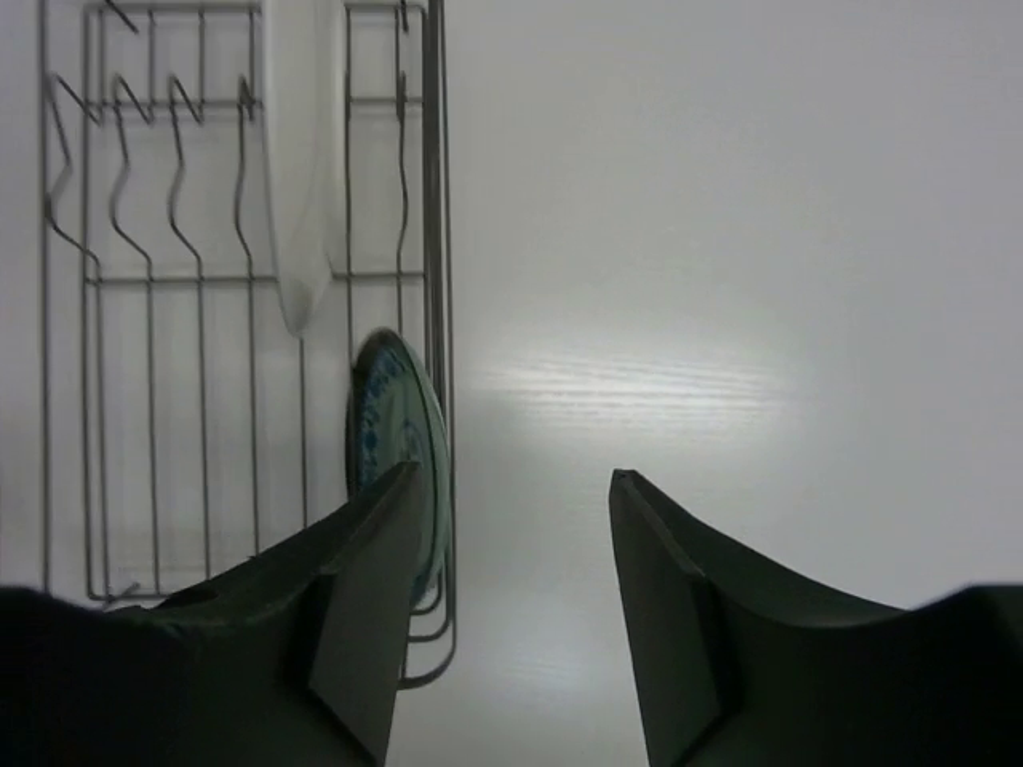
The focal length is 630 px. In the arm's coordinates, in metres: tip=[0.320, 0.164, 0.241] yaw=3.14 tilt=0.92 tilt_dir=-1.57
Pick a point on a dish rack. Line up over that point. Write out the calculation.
Dish rack: at (194, 419)
Going straight down, the gripper lands at: (514, 451)
Error right in the picture ≈ -0.202 m
Error up in the picture ≈ 0.021 m
Picture right, in the arm's axes = (cos(yaw), sin(yaw)) = (cos(3.14), sin(3.14)) = (-1.000, 0.002)
Picture up, in the arm's axes = (-sin(yaw), cos(yaw)) = (-0.002, -1.000)
Move = error right × picture right + error up × picture up = -0.202 × (-1.000, 0.002) + 0.021 × (-0.002, -1.000) = (0.202, -0.021) m
New position = tip + move = (0.320, 0.164) + (0.202, -0.021) = (0.522, 0.143) m
Length of the move = √(0.202² + (-0.021)²) = 0.203 m
Already lined up (within 0.02 m)? 0.203 ≥ 0.02, so no
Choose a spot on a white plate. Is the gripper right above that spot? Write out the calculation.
White plate: at (304, 31)
Going straight down, the gripper lands at: (514, 451)
Error right in the picture ≈ -0.076 m
Error up in the picture ≈ 0.159 m
Picture right, in the arm's axes = (cos(yaw), sin(yaw)) = (cos(3.14), sin(3.14)) = (-1.000, 0.002)
Picture up, in the arm's axes = (-sin(yaw), cos(yaw)) = (-0.002, -1.000)
Move = error right × picture right + error up × picture up = -0.076 × (-1.000, 0.002) + 0.159 × (-0.002, -1.000) = (0.076, -0.159) m
New position = tip + move = (0.320, 0.164) + (0.076, -0.159) = (0.396, 0.005) m
Length of the move = √(0.076² + (-0.159)²) = 0.176 m
Lined up (within 0.02 m)? 0.176 ≥ 0.02, so no
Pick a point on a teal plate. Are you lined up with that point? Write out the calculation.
Teal plate: at (378, 419)
Going straight down, the gripper lands at: (514, 451)
Error right in the picture ≈ -0.082 m
Error up in the picture ≈ 0.020 m
Picture right, in the arm's axes = (cos(yaw), sin(yaw)) = (cos(3.14), sin(3.14)) = (-1.000, 0.002)
Picture up, in the arm's axes = (-sin(yaw), cos(yaw)) = (-0.002, -1.000)
Move = error right × picture right + error up × picture up = -0.082 × (-1.000, 0.002) + 0.020 × (-0.002, -1.000) = (0.082, -0.020) m
New position = tip + move = (0.320, 0.164) + (0.082, -0.020) = (0.402, 0.144) m
Length of the move = √(0.082² + (-0.020)²) = 0.084 m
Lined up (within 0.02 m)? 0.084 ≥ 0.02, so no
